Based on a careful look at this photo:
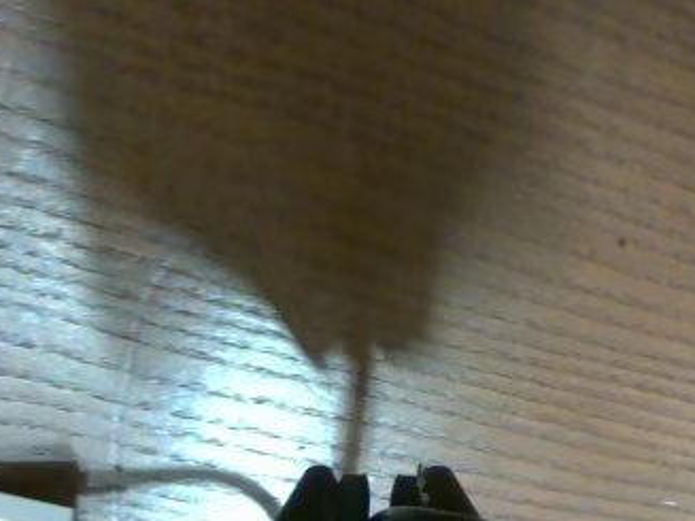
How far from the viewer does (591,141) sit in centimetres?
10.0

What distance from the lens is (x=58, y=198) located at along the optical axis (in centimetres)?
9.5

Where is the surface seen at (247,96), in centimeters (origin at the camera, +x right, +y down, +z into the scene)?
(-1.3, -2.2, 9.2)

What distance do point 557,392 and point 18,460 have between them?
0.089m

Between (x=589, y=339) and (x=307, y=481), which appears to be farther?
(x=589, y=339)

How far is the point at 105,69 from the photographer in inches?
3.50

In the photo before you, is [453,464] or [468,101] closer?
[468,101]

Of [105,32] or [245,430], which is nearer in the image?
[105,32]

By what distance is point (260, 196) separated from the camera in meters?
0.098

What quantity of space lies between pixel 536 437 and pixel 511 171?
0.050 m

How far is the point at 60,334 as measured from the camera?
103mm

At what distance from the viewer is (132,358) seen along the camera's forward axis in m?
0.106

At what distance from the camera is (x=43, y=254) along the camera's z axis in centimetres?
9.8

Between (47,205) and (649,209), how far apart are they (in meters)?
0.088

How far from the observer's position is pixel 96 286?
10.1 cm

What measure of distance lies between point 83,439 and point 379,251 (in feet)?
0.182

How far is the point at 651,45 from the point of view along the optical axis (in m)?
0.095

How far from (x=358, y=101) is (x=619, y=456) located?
0.270 feet

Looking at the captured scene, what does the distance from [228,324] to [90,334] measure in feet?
0.066

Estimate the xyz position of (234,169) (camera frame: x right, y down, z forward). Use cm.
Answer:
(-1.5, -1.3, 9.6)

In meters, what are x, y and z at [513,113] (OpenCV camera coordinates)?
(0.024, -0.021, 0.097)
